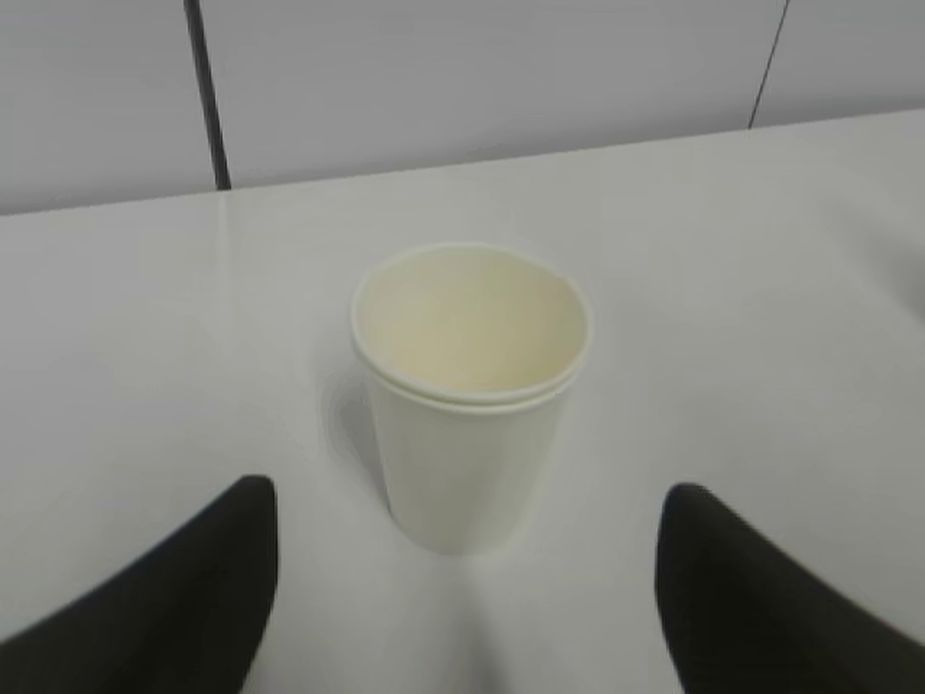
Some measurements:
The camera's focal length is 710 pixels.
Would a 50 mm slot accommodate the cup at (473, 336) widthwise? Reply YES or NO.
NO
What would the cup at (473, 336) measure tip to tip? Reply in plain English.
Based on the photo, the length of the cup at (473, 336) is estimated at 101 mm.
